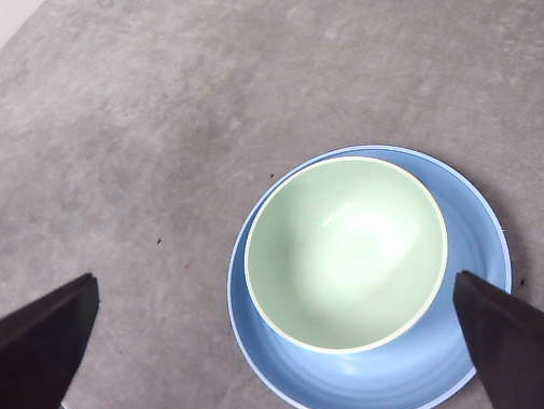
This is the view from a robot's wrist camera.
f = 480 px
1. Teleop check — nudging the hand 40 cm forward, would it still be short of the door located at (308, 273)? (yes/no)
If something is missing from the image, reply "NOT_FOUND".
NOT_FOUND
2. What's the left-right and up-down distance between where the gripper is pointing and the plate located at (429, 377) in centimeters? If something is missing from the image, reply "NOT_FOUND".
9.7 to the right / 16.2 down
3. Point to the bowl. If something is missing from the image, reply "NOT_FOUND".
(345, 253)
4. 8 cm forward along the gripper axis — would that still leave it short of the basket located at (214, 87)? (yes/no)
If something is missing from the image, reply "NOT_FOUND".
NOT_FOUND
